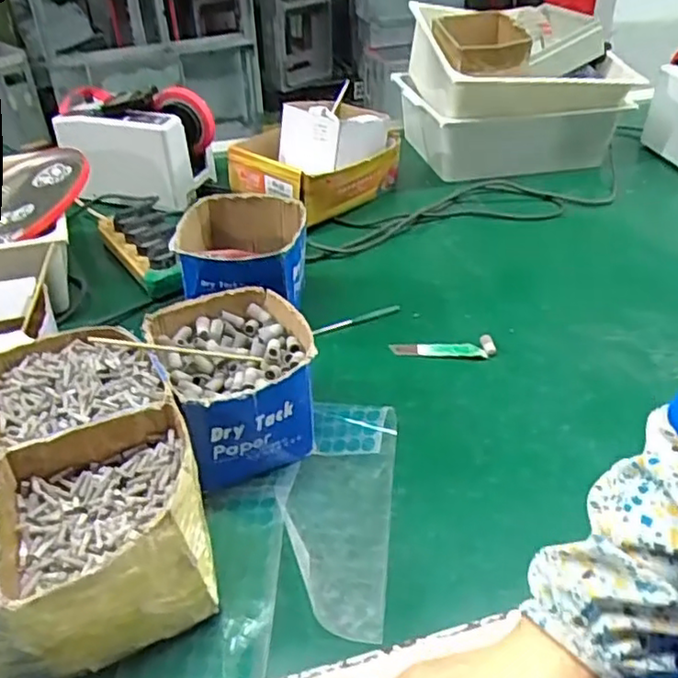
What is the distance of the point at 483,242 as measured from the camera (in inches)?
37.31

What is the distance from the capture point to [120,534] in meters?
0.46

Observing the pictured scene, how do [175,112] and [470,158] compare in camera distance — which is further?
[470,158]

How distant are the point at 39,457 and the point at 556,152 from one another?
3.045ft

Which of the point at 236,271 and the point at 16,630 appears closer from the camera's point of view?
the point at 16,630

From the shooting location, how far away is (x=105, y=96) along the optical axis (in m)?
0.99

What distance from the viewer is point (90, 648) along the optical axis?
0.45 m

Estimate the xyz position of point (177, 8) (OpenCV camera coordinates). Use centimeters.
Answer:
(-62.3, -127.6, 255.6)

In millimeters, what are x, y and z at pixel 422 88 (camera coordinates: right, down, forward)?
(145, -437, 1155)

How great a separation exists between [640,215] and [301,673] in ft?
2.82

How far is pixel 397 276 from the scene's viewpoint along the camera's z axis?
0.87 meters

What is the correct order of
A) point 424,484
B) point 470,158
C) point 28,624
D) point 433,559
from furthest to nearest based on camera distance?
point 470,158
point 424,484
point 433,559
point 28,624

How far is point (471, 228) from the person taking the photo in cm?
97.6

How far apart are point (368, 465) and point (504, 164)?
2.189 feet

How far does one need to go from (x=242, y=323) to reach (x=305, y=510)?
197mm

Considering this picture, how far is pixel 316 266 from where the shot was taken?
0.88 meters

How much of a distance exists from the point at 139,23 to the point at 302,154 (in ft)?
6.36

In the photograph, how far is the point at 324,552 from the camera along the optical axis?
0.56 metres

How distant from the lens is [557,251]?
92.8 centimetres

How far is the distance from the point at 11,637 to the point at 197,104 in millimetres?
769

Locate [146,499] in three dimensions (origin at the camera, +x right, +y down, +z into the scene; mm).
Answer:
(-147, 122, 505)

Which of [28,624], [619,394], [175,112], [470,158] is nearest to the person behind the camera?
[28,624]

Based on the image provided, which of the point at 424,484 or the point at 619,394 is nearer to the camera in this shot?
the point at 424,484
